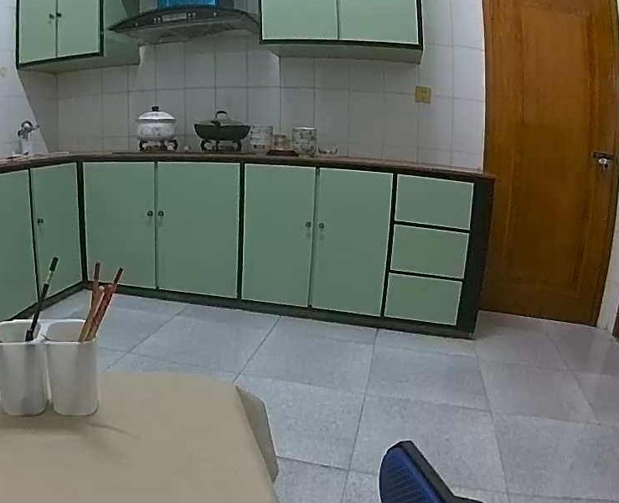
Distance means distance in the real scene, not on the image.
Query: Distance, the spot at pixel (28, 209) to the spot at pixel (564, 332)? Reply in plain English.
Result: 294 centimetres or so.
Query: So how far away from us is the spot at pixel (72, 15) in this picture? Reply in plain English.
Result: It's about 254 centimetres away.
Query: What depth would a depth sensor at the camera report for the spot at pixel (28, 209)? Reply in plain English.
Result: The spot at pixel (28, 209) sits about 220 centimetres away.
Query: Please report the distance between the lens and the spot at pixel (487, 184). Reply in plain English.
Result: The spot at pixel (487, 184) sits about 229 centimetres away.
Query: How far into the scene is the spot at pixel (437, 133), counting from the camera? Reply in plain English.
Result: Maybe 280 centimetres.
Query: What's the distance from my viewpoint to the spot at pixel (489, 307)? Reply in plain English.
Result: The depth is 295 centimetres.
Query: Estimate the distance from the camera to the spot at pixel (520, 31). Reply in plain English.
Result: Its depth is about 259 centimetres.
